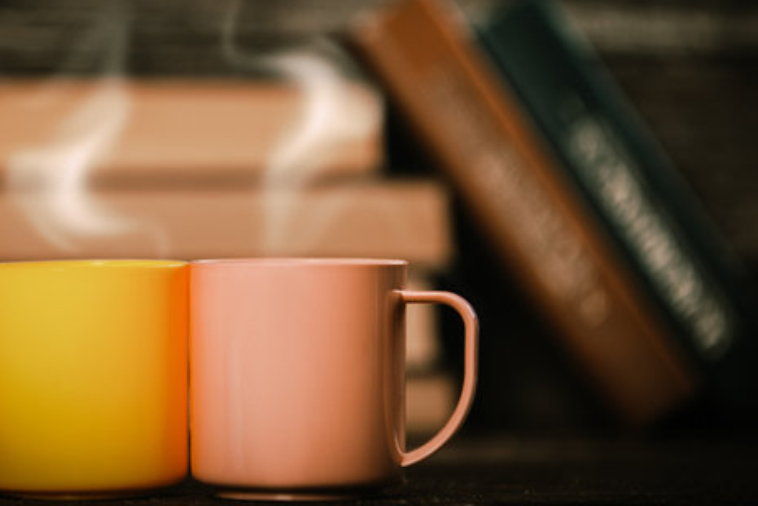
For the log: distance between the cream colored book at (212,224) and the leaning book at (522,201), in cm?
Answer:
14.3
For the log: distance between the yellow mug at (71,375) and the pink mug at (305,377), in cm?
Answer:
7.8
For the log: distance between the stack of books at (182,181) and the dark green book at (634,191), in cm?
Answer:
21.0
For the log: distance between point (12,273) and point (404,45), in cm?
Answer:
28.7
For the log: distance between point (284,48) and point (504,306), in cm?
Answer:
18.5
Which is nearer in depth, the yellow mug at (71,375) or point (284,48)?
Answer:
yellow mug at (71,375)
